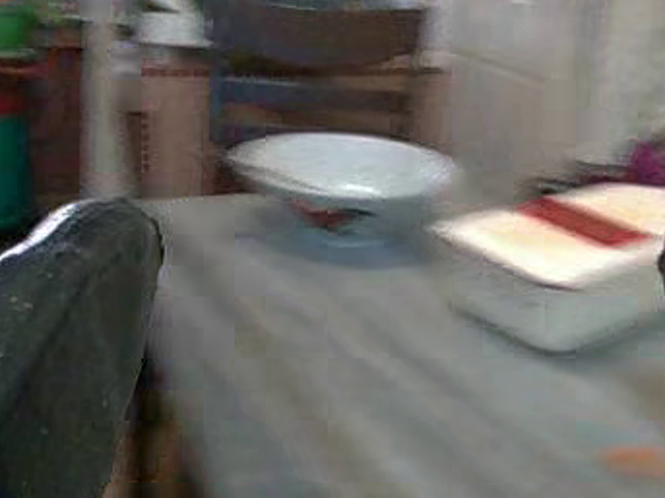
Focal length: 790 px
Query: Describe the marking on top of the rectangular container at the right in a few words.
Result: A red stripe across it
Query: Tell me the distance from the viewpoint to pixel x=652, y=47. Tell me briefly.
Result: Roughly 92.0 cm from the viewpoint.
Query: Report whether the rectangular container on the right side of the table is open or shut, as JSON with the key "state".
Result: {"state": "shut"}
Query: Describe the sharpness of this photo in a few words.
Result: Blurry, with motion blur
